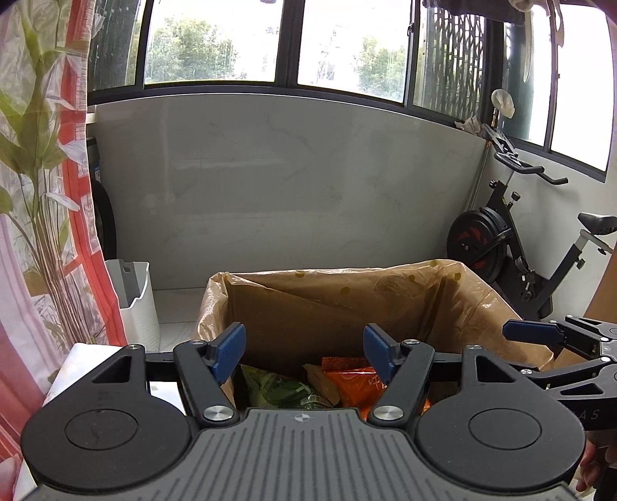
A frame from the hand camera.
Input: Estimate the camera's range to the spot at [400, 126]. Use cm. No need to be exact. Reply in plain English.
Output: The camera is separated from the spot at [400, 126] by 139 cm.
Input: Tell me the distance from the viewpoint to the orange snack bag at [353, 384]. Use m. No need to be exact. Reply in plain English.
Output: The orange snack bag at [353, 384] lies at roughly 0.28 m from the camera.
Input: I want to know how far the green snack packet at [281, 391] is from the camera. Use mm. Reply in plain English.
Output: Along the camera's viewing axis, the green snack packet at [281, 391] is 288 mm out.
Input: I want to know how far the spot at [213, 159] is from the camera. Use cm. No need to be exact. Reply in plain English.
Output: From the lens, the spot at [213, 159] is about 121 cm away.
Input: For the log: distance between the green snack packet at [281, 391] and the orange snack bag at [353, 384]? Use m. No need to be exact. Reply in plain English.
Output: The distance of the green snack packet at [281, 391] from the orange snack bag at [353, 384] is about 0.08 m.
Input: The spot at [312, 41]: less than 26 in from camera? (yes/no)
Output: No
